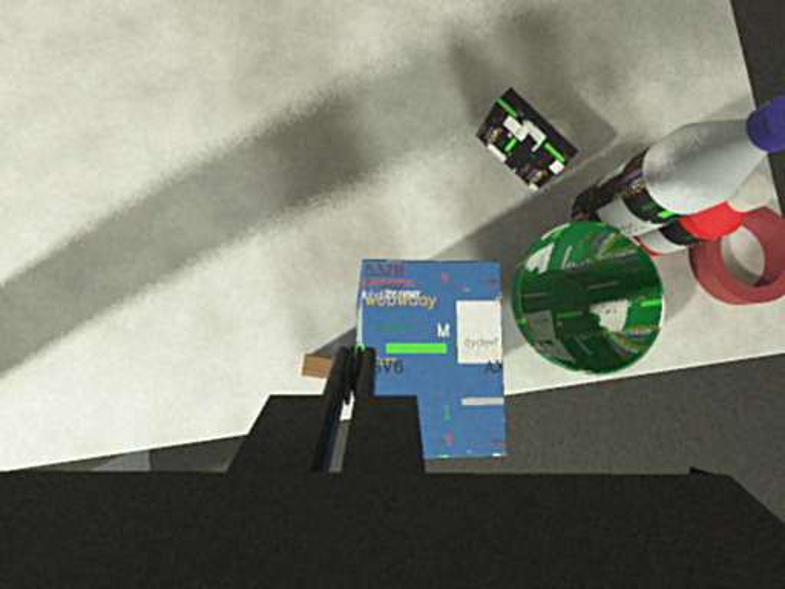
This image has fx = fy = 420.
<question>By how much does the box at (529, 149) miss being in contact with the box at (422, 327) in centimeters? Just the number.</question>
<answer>17.4</answer>
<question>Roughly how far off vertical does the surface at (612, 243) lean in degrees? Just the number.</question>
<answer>13</answer>
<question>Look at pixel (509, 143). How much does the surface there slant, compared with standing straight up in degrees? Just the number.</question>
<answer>0</answer>
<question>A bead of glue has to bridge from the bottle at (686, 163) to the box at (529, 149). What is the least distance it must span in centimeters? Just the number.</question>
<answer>3.5</answer>
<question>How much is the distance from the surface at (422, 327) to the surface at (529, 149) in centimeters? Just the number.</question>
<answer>28.4</answer>
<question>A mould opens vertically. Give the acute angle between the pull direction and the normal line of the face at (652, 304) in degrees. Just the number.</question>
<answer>82</answer>
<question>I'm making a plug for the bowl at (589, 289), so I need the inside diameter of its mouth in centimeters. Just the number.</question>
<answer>13.2</answer>
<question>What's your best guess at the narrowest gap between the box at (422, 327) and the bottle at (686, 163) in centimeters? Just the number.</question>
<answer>17.7</answer>
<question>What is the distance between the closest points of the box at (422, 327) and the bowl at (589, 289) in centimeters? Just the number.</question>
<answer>6.9</answer>
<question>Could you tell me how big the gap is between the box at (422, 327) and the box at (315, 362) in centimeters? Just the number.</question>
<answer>2.0</answer>
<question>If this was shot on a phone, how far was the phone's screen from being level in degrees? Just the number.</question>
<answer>9</answer>
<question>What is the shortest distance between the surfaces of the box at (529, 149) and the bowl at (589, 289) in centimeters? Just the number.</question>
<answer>5.5</answer>
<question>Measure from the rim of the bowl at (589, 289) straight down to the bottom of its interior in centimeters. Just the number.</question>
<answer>6.4</answer>
